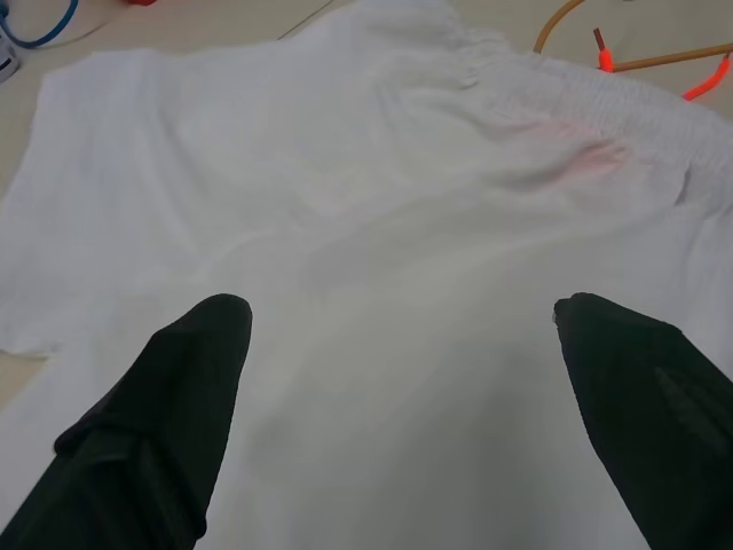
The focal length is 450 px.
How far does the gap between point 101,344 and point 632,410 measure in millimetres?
213

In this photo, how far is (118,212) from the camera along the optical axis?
0.845ft

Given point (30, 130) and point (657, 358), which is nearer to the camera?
point (657, 358)

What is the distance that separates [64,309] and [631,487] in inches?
9.59

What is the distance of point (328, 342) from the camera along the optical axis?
18.9 centimetres

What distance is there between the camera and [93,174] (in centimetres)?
28.6

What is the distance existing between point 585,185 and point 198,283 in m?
0.20

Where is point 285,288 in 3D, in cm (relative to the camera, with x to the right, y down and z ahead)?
(-3.7, 0.5, 20.8)

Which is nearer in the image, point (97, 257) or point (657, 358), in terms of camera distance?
point (657, 358)

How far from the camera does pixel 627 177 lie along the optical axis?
0.22 m

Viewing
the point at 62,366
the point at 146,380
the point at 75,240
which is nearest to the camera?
the point at 146,380

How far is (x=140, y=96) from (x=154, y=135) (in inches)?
2.00

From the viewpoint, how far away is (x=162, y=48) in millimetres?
403

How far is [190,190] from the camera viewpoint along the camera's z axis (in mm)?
259

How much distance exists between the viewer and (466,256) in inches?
8.10

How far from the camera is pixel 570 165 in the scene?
0.23 meters

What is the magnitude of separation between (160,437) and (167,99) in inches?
12.72

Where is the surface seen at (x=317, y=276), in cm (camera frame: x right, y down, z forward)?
(-2.2, -0.1, 21.0)

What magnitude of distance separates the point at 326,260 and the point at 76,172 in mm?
197

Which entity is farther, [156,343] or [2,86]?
[2,86]

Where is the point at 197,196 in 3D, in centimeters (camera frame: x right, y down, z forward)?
(-9.6, -4.7, 25.5)

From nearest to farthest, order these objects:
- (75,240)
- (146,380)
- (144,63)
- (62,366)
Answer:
(146,380) < (62,366) < (75,240) < (144,63)

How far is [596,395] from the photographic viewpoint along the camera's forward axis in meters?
0.08
